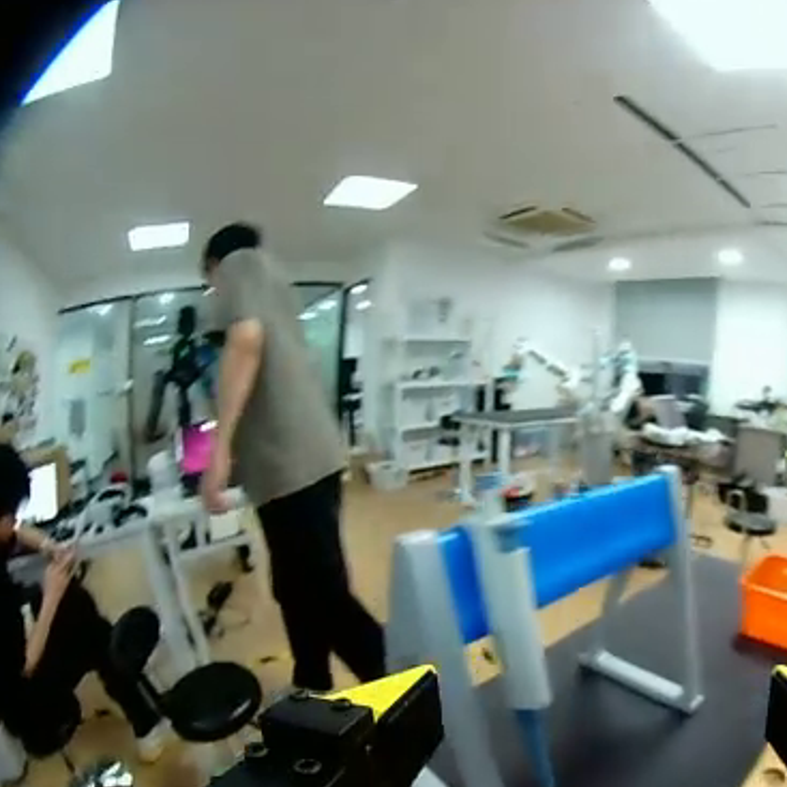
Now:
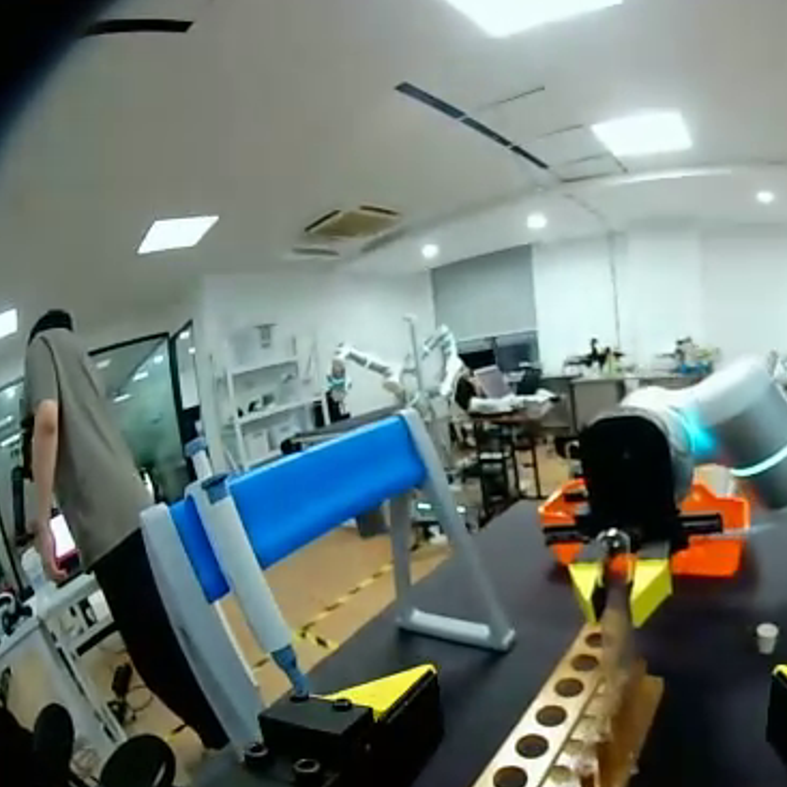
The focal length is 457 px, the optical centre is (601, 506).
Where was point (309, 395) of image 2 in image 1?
[476, 377]
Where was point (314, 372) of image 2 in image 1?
[485, 356]
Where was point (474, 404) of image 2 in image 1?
[648, 430]
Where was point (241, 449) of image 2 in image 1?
[397, 412]
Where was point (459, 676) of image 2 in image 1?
[644, 732]
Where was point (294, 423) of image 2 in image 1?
[456, 400]
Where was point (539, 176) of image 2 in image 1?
[739, 213]
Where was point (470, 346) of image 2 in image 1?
[643, 366]
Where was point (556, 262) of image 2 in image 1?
[739, 301]
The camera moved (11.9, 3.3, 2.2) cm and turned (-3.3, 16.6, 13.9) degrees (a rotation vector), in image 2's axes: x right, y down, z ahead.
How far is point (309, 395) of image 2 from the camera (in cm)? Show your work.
Match in image 1: (476, 377)
Lens distortion: too large to triangulate
Estimated depth ≈ 416.7 cm
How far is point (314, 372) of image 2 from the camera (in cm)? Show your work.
Match in image 1: (485, 356)
Lens distortion: too large to triangulate
Estimated depth ≈ 416.6 cm
